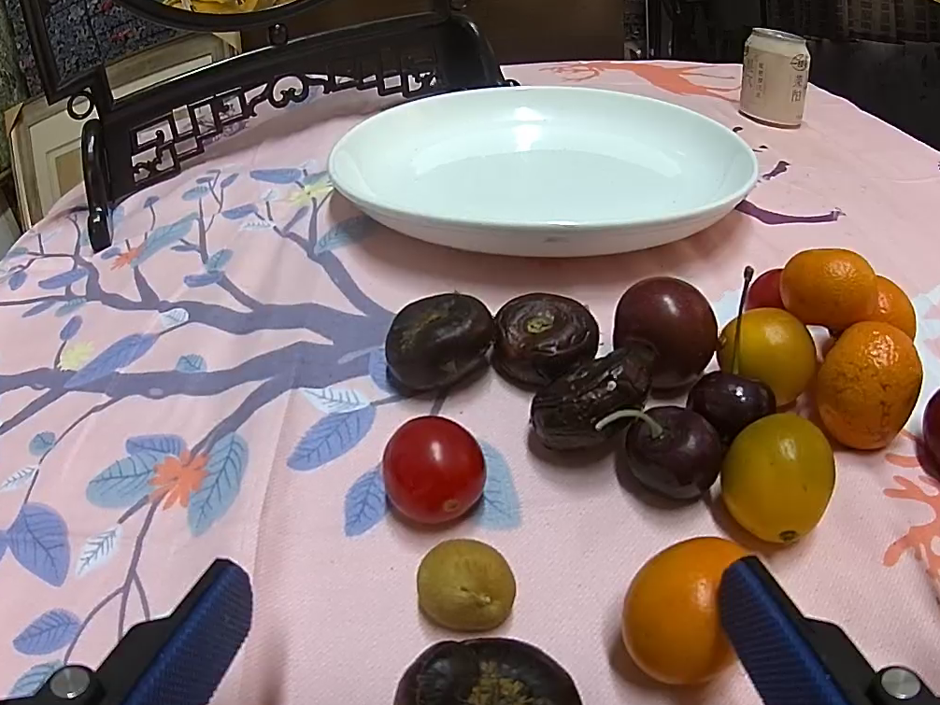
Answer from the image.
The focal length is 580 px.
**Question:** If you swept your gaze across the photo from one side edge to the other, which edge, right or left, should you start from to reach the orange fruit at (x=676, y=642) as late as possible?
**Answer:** left

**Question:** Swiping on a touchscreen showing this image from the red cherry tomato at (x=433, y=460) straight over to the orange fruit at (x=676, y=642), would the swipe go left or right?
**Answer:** right

